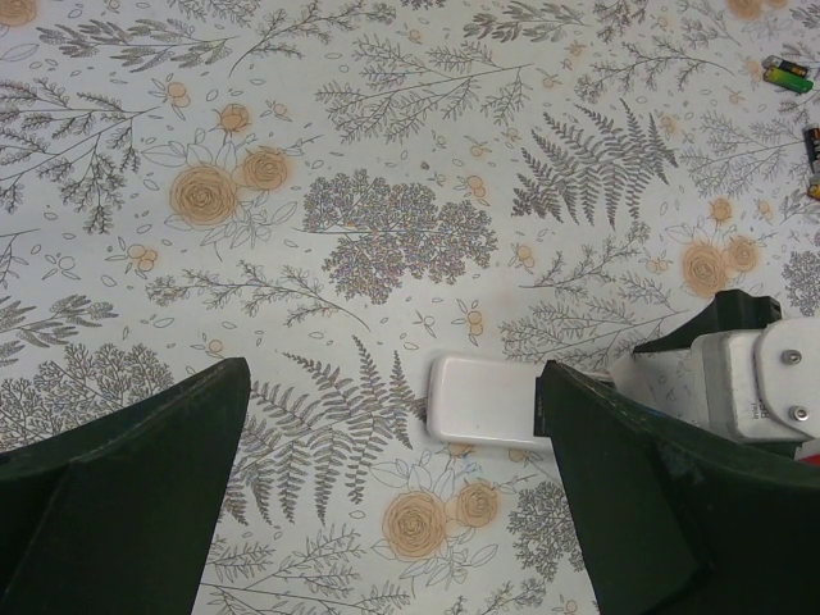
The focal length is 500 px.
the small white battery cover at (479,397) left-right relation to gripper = right
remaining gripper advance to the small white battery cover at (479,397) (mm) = 76
